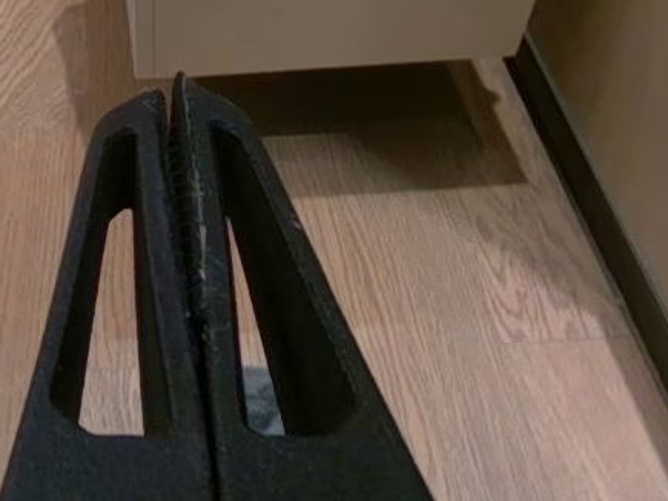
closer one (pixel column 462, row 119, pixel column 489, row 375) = pixel column 489, row 375
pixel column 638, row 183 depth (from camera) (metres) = 0.95
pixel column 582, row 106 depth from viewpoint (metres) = 1.03
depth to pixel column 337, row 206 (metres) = 1.02
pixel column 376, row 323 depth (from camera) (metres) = 0.94
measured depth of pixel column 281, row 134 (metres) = 1.08
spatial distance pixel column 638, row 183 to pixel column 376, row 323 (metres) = 0.26
